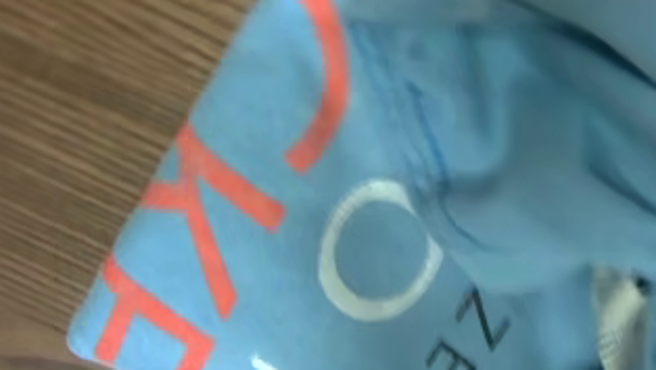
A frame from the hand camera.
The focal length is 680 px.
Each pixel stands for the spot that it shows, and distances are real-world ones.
- How far would I have to move to get from the spot at pixel (178, 203) to the spot at pixel (314, 107) in a straight line?
- Approximately 0.045 m.
- How far would I have to move to get from the spot at pixel (40, 74) to the spot at pixel (1, 126) in a straight line?
- Approximately 0.023 m.
- How far would I have to move to get from the spot at pixel (1, 130) to the spot at pixel (293, 243) in a straight line?
- Approximately 0.116 m.
- Tell me the distance between the camera and the spot at pixel (314, 107).
- Approximately 0.179 m.
- Say whether the spot at pixel (178, 203) is located less than 0.46 m from the camera that shot this. (Y/N)
- Y.
